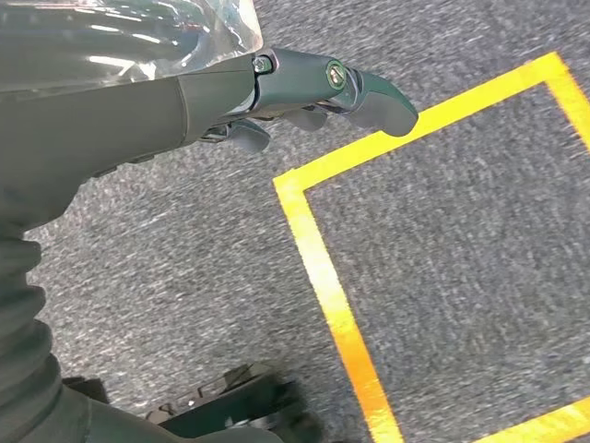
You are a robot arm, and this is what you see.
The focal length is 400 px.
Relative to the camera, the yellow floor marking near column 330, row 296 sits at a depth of 21.6 in.
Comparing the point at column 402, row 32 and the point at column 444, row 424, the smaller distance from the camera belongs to the point at column 444, row 424.
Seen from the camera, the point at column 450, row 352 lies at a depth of 19.7 in.
